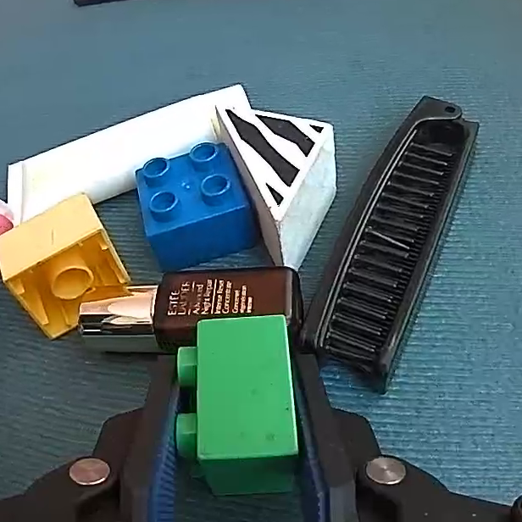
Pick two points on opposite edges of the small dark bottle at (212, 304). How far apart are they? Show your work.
True size ≈ 5.9 cm
Opposite edges: (80, 327), (299, 290)
Apparent size = √((299 − 80)² + (327 − 290)²) = 222 px
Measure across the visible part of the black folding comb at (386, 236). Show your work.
True size ≈ 2.6 cm
Opposite edges: (346, 221), (436, 256)
Apparent size = √((436 − 346)² + (256 − 221)²) = 97 px
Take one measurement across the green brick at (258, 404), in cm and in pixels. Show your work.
True size ≈ 1.8 cm
Opposite edges: (196, 407), (293, 403)
Apparent size = √((293 − 196)² + (407 − 403)²) = 97 px
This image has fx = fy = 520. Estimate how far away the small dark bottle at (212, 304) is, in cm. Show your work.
Distance from the camera = focal length × true size / apparent size = 520 × 5.9 / 222 = 13.8 cm
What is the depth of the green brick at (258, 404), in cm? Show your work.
Distance from the camera = focal length × true size / apparent size = 520 × 1.8 / 97 = 9.6 cm
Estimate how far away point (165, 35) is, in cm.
28.0
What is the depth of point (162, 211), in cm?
14.9
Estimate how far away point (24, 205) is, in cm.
18.6
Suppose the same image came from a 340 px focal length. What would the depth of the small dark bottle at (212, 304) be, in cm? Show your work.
Distance from the camera = focal length × true size / apparent size = 340 × 5.9 / 222 = 9.0 cm
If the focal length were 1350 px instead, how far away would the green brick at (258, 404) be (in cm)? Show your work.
Distance from the camera = focal length × true size / apparent size = 1350 × 1.8 / 97 = 25.1 cm
